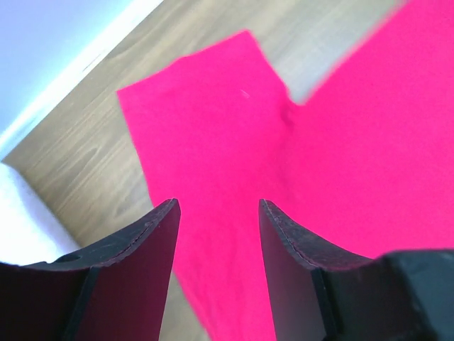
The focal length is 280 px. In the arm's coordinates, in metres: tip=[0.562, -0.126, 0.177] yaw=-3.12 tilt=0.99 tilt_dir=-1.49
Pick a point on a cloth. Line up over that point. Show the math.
Cloth: pixel (355, 161)
Where the gripper would land: (236, 202)
Gap right in the picture: about 0.127 m
Gap up in the picture: about 0.042 m
Picture right, in the arm's axes = (cos(yaw), sin(yaw)) = (cos(-3.12), sin(-3.12)) = (-1.000, -0.022)
Picture up, in the arm's axes = (-sin(yaw), cos(yaw)) = (0.022, -1.000)
Move = gap right * picture right + gap up * picture up = 0.127 * (-1.000, -0.022) + 0.042 * (0.022, -1.000) = (-0.126, -0.045) m
New position = tip + move = (0.562, -0.126) + (-0.126, -0.045) = (0.436, -0.171) m
Distance to move = sqrt((-0.126)^2 + (-0.045)^2) = 0.134 m
Lined up to begin with (within 0.02 m)? 0.134 >= 0.02, so no
